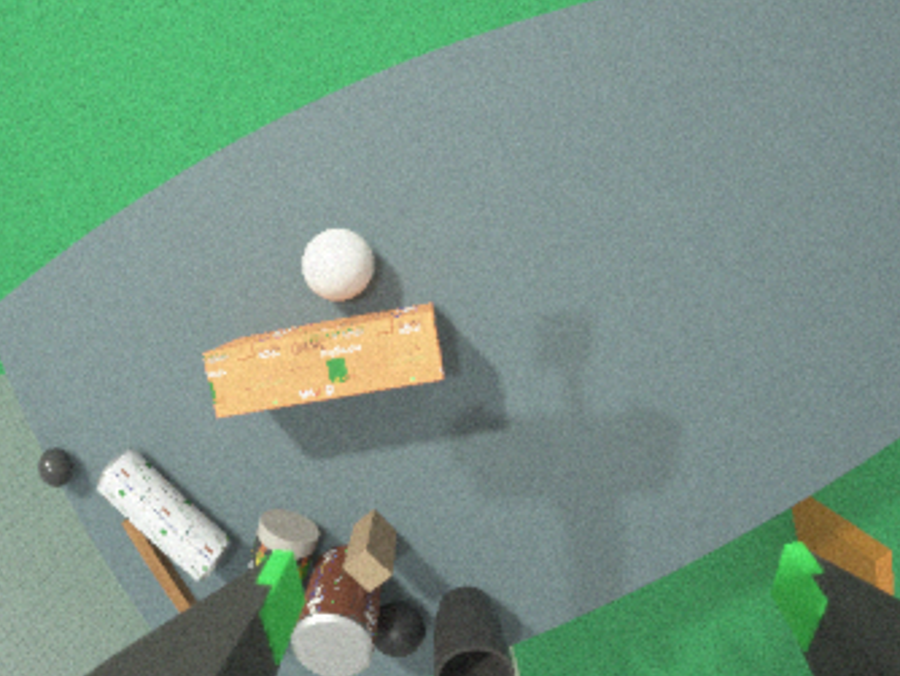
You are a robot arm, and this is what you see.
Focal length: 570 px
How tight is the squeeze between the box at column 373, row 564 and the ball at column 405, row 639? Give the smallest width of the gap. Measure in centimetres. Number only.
5

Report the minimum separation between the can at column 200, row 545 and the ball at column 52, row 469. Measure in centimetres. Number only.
4

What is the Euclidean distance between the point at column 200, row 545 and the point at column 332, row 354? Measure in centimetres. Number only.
23

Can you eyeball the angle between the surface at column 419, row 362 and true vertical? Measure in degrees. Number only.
90

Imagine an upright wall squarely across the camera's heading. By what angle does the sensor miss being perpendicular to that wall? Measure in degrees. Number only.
8

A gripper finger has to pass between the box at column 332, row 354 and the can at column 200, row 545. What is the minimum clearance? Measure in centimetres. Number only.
12

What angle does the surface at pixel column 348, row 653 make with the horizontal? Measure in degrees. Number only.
1

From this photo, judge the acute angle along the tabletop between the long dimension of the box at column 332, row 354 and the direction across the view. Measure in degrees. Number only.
9

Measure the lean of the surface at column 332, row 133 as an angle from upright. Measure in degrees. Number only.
90

